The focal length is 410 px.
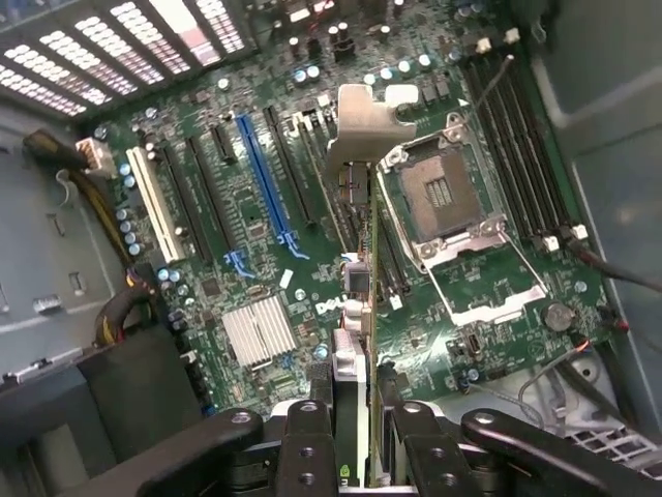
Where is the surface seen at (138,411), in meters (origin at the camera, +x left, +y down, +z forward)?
(0.104, 0.086, 0.219)

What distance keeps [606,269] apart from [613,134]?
83 millimetres

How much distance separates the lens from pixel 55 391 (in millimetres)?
182

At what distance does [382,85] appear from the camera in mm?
293

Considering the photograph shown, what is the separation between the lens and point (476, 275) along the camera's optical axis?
0.297 meters

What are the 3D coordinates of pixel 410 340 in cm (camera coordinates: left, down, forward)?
(-5.9, 6.4, 30.0)

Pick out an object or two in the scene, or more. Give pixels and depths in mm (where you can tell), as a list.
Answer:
- thin dark gpu card (356, 311)
- green motherboard (487, 274): 296 mm
- open silver cpu socket (444, 201): 294 mm

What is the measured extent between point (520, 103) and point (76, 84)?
30.0 cm

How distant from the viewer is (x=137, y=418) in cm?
21.6

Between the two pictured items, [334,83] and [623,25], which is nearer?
[623,25]

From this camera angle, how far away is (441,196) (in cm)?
29.4

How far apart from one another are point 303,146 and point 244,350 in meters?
0.154

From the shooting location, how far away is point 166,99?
30.0 cm

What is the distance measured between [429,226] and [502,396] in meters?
0.138

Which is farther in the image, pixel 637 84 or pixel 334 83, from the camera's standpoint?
pixel 334 83

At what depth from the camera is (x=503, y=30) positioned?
0.944 ft

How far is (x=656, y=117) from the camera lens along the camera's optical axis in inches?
8.09

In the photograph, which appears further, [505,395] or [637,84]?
[505,395]
